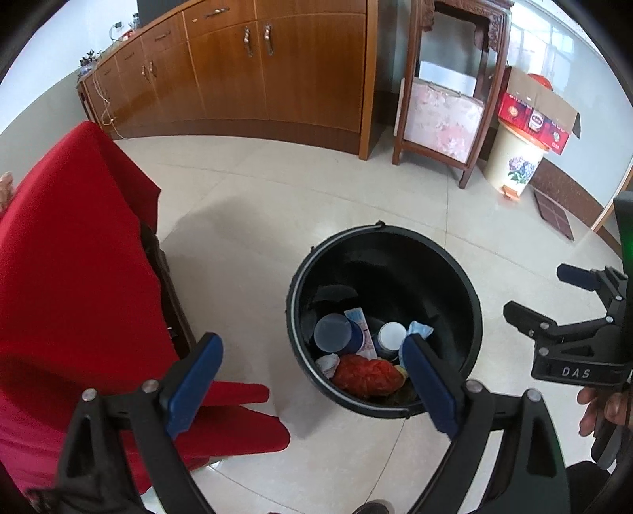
the black trash bin depth value	286 millimeters
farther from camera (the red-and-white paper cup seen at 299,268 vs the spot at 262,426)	no red-and-white paper cup in this image
depth to the spot at 316,402	413 millimeters
the spot at 457,397 distance from viewpoint	64 millimeters
